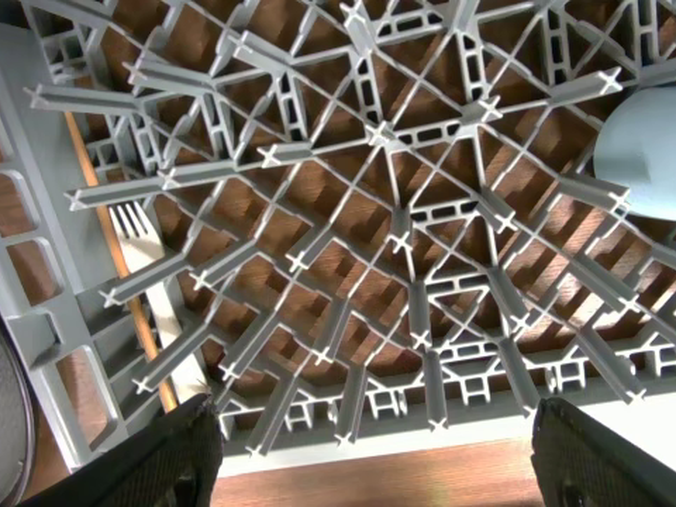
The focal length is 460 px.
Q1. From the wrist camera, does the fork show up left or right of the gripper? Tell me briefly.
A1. For the fork, it's left.

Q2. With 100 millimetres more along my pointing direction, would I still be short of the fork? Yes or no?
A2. Yes

